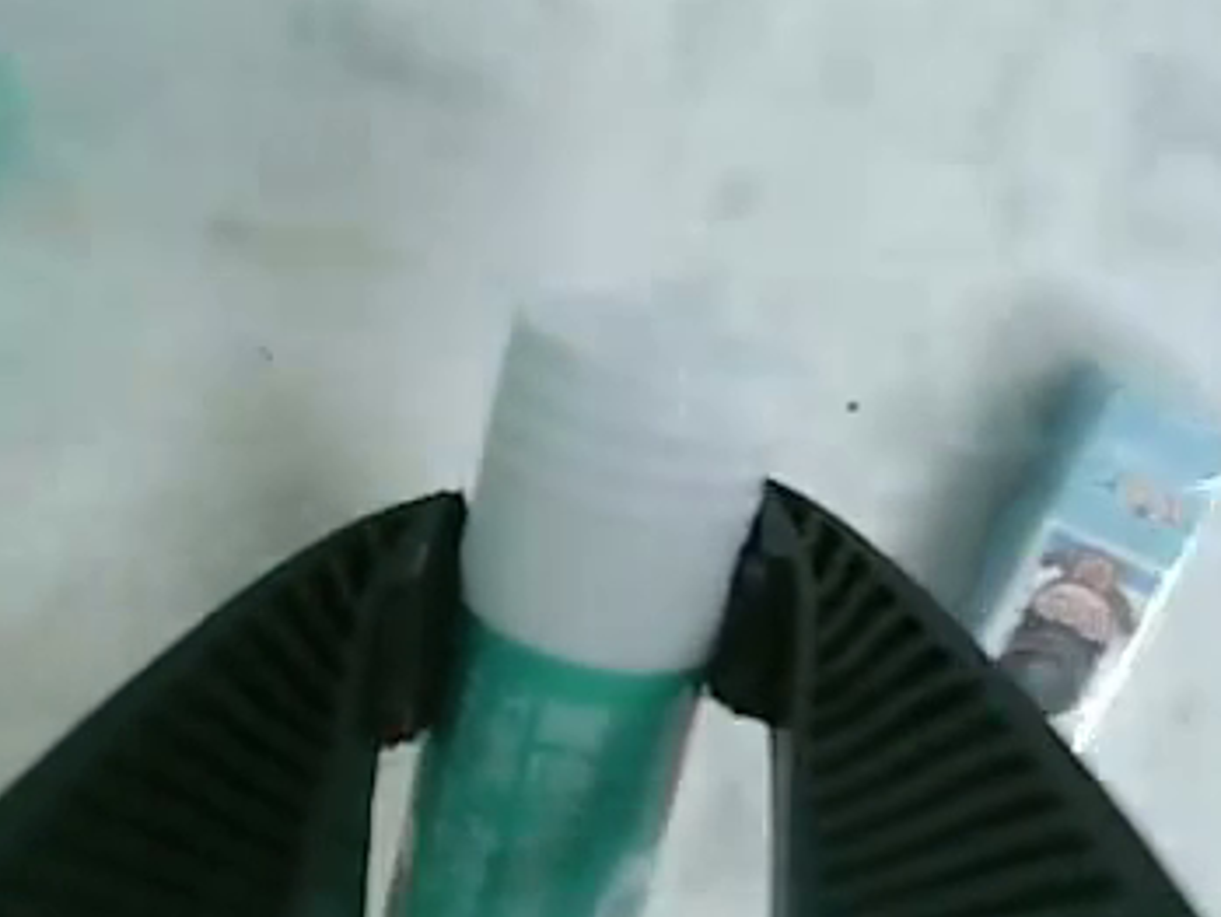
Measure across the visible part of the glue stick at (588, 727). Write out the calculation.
Actual size ~ 1.9 cm
Opposite edges: (454, 699), (683, 748)
Size in pixels = sqrt((683 - 454)**2 + (748 - 699)**2) = 234 px
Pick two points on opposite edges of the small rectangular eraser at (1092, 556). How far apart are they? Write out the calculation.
Actual size ~ 1.7 cm
Opposite edges: (1010, 515), (1166, 594)
Size in pixels = sqrt((1166 - 1010)**2 + (594 - 515)**2) = 175 px
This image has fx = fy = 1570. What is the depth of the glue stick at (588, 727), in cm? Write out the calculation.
Depth = focal length * actual size / size in pixels = 1570 * 1.9 / 234 = 12.7 cm
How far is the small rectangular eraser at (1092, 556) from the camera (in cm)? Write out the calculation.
Depth = focal length * actual size / size in pixels = 1570 * 1.7 / 175 = 15.3 cm
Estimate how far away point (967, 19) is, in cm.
16.8
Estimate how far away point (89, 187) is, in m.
0.18
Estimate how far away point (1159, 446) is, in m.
0.16
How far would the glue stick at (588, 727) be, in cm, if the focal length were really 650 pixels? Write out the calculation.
Depth = focal length * actual size / size in pixels = 650 * 1.9 / 234 = 5.3 cm
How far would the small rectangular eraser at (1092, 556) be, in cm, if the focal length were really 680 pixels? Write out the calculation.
Depth = focal length * actual size / size in pixels = 680 * 1.7 / 175 = 6.6 cm
